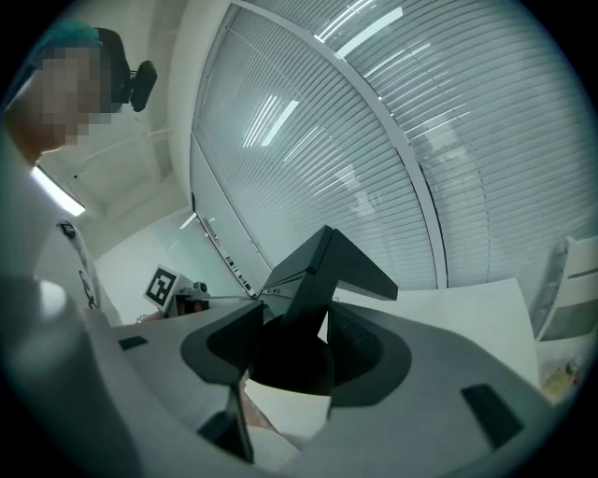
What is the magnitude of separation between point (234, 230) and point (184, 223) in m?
2.130

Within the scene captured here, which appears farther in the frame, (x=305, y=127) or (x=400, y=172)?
(x=305, y=127)

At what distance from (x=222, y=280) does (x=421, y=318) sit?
317.0 cm

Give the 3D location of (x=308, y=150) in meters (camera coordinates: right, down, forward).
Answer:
(0.033, -0.313, 0.469)

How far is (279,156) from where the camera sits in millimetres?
558

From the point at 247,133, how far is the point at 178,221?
2.861 m

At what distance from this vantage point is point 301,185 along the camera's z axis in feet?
1.878

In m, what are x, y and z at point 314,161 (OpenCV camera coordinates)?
(0.054, -0.272, 0.480)

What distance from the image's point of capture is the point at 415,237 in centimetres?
38.2

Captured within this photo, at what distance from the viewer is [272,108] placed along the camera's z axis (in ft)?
1.476

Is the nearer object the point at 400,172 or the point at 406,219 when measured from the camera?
the point at 400,172

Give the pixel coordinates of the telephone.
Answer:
[327, 272]

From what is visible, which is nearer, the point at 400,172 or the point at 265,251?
the point at 400,172

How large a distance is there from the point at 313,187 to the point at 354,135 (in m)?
0.241

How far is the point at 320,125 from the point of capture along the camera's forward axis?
1.291 ft

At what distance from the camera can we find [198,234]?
8.517 feet

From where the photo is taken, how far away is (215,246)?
108.04 inches

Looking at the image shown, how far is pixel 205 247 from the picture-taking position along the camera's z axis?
8.618ft
